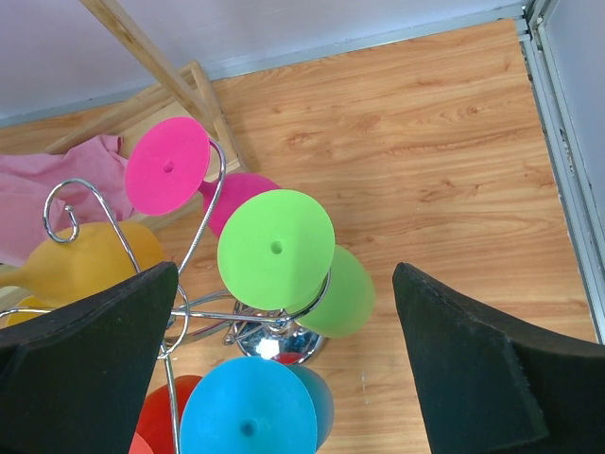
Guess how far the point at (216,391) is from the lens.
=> approx. 20.6 centimeters
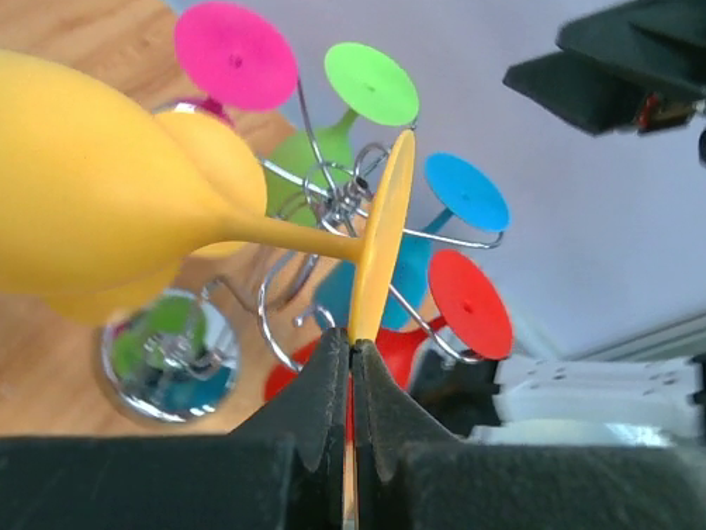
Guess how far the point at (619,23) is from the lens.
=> approx. 28.3 centimeters
